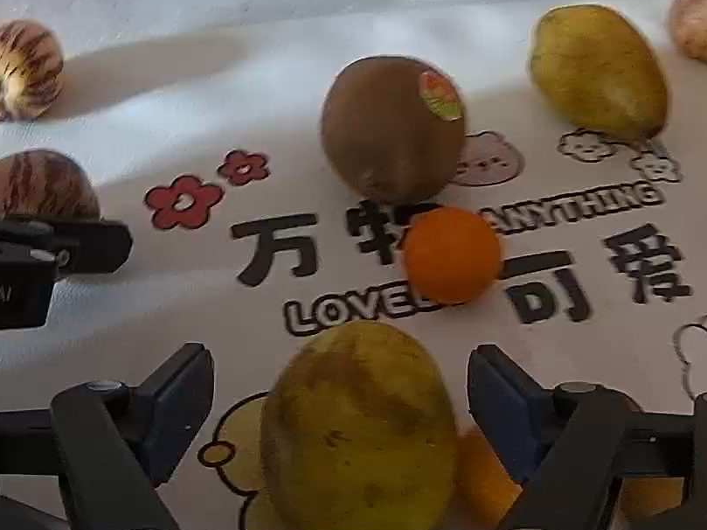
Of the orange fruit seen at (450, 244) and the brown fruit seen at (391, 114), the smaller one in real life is the orange fruit.
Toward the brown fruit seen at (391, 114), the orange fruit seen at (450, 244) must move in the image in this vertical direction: up.
